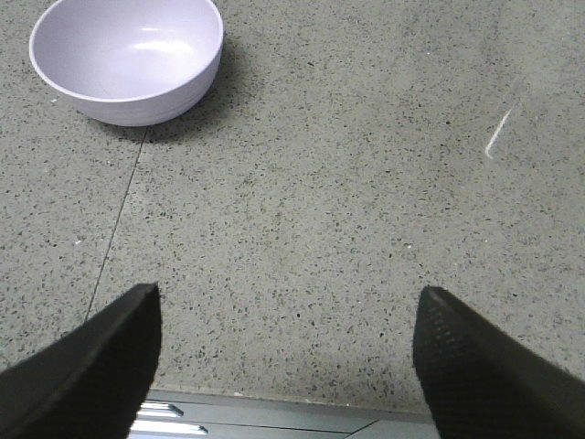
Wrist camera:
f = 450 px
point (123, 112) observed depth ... 30.4 cm.
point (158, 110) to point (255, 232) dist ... 10.7 cm.
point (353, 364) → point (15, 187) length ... 26.1 cm.
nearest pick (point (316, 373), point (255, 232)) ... Point (316, 373).
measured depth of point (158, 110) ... 31.1 cm.
